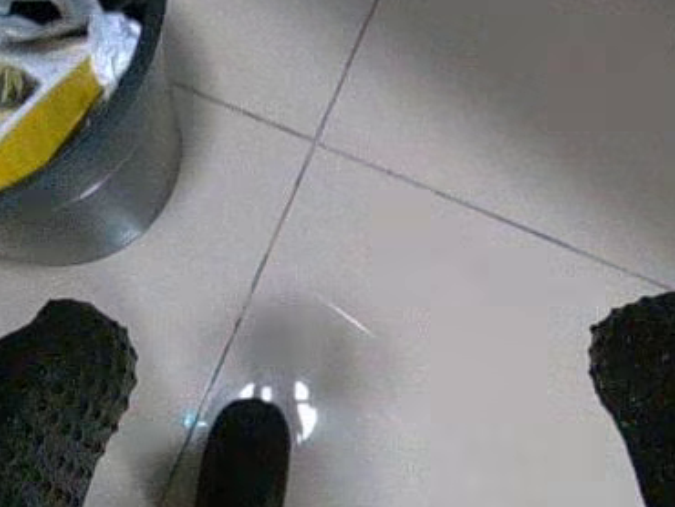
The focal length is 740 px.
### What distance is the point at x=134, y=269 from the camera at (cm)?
60.7 cm

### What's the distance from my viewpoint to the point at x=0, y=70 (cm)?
46.9 cm

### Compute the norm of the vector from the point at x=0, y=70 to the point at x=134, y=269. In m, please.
0.197 m

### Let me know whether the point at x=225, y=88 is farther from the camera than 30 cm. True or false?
True

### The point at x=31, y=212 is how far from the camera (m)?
0.390 m

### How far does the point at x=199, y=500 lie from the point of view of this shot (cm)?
55.2 cm

